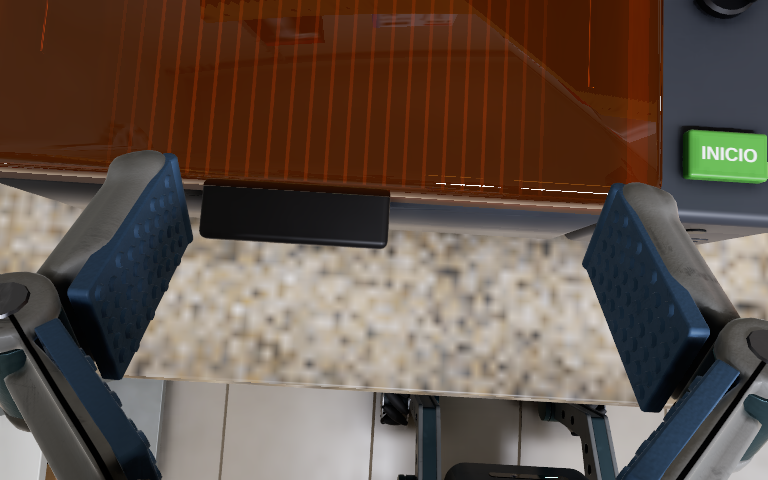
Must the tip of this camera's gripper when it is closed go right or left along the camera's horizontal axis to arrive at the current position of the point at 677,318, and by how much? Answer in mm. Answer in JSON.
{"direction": "right", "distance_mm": 49}

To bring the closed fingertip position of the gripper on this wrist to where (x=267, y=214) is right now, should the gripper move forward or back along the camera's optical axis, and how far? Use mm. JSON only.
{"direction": "forward", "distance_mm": 106}

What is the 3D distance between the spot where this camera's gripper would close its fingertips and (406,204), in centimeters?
12.5

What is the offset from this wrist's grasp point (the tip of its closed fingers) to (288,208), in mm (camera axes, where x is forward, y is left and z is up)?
(106, 42, 6)

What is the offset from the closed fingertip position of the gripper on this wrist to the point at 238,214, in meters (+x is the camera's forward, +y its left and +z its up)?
(0.106, 0.063, 0.003)

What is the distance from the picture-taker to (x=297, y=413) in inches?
48.21

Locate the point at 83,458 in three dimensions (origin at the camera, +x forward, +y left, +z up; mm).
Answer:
(78, 41, -29)

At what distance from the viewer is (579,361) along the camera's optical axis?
1.173ft

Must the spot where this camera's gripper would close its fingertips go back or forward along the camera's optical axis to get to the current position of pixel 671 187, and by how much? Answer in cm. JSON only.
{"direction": "forward", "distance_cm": 12.6}

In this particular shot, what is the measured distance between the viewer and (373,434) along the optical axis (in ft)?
4.018

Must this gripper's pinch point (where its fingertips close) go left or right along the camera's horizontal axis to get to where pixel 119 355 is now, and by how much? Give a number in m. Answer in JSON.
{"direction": "left", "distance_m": 0.051}

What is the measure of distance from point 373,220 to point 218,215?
0.065 m

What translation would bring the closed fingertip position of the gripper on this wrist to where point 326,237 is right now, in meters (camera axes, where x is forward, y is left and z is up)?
(0.105, 0.026, -0.006)

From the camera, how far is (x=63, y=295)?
0.326ft

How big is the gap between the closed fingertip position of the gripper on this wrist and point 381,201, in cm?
10.8

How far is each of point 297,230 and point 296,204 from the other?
0.036 feet

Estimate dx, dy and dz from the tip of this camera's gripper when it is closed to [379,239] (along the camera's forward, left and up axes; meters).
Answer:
(0.106, 0.004, -0.007)

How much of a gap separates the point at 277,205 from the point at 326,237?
0.025m

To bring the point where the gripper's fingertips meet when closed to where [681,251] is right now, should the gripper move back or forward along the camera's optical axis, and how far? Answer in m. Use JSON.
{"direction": "back", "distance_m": 0.026}

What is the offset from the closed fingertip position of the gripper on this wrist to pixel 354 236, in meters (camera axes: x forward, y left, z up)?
(0.106, 0.014, -0.006)
